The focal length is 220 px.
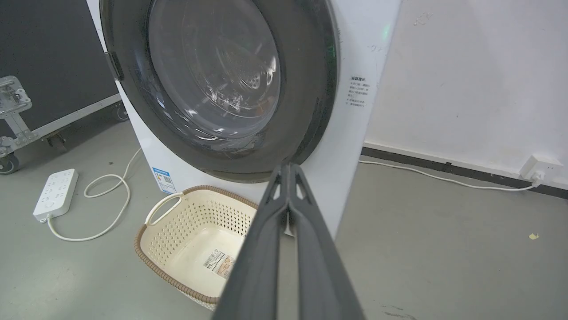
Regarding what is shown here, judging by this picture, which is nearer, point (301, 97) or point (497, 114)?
point (301, 97)

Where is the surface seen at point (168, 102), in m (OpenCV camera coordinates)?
(-0.267, -0.131, 0.504)

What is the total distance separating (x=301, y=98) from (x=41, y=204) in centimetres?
97.4

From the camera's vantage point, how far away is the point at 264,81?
0.428 meters

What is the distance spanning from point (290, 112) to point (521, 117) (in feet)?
2.885

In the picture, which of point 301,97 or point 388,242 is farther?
point 388,242

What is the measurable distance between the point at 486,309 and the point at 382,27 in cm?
69.6

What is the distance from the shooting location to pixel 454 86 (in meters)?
0.737

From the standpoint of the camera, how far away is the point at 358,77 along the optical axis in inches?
12.99

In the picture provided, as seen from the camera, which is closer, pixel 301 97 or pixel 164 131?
pixel 301 97

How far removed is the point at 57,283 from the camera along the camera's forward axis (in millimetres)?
539

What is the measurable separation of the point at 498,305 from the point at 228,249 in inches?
28.14

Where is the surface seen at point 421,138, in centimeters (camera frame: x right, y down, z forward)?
(55.7, -8.2, 87.0)

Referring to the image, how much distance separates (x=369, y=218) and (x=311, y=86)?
56.3 cm

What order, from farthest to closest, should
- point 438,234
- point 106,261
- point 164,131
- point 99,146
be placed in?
1. point 99,146
2. point 438,234
3. point 106,261
4. point 164,131

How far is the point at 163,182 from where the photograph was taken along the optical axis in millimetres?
726

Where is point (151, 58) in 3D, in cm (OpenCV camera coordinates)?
(-28.5, -21.8, 46.3)

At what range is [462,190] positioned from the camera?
0.834 metres

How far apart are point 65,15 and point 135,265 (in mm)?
1045

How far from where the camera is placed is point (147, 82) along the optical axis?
478 millimetres

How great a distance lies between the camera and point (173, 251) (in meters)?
0.599

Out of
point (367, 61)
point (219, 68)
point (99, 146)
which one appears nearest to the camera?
point (367, 61)

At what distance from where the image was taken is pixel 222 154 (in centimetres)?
49.0
